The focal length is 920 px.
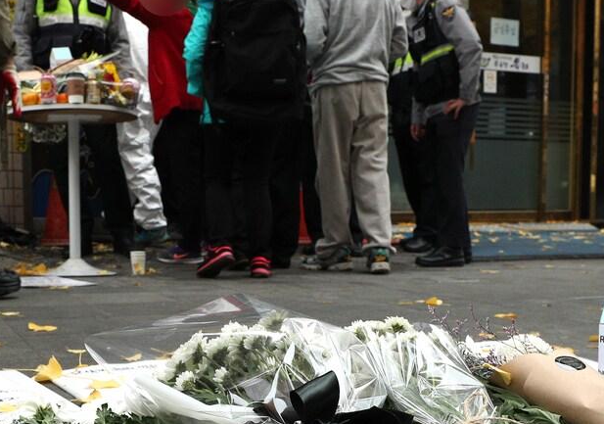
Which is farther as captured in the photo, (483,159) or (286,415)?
(483,159)

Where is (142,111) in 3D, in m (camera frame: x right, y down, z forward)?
(-1.09, -0.68, 6.27)

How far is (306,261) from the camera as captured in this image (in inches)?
241

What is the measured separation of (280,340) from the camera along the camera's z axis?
162cm

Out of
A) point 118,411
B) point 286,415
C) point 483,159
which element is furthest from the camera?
point 483,159

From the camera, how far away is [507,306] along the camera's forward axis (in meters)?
4.19

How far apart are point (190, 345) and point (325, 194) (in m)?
4.21

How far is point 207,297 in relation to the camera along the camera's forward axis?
438 centimetres

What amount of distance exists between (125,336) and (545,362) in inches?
39.2

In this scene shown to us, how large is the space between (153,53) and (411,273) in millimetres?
2164

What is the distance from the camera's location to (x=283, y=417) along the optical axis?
53.5 inches

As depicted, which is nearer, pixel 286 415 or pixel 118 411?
pixel 286 415

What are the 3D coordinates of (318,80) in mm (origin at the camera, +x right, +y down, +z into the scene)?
(99, -816, 5812)

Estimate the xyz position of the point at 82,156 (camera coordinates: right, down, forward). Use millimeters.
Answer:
(-1632, -413, 6801)

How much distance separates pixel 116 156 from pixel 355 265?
177cm

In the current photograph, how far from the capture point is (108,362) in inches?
80.2

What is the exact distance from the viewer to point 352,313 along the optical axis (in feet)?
12.4

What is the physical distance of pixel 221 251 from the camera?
5.23 m

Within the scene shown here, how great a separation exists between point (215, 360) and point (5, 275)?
9.40 ft

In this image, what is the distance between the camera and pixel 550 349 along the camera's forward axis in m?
1.81

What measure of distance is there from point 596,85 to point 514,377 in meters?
9.45

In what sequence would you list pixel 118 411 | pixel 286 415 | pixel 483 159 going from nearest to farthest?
pixel 286 415 → pixel 118 411 → pixel 483 159

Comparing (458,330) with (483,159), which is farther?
(483,159)
